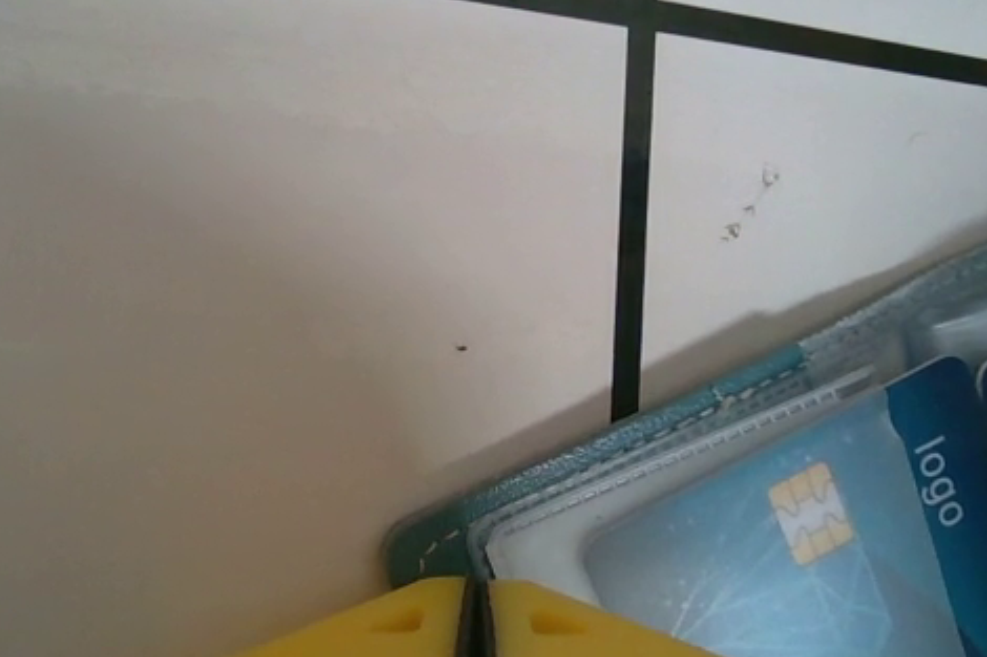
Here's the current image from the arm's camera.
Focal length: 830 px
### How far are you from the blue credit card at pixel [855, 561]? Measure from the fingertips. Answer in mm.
46 mm

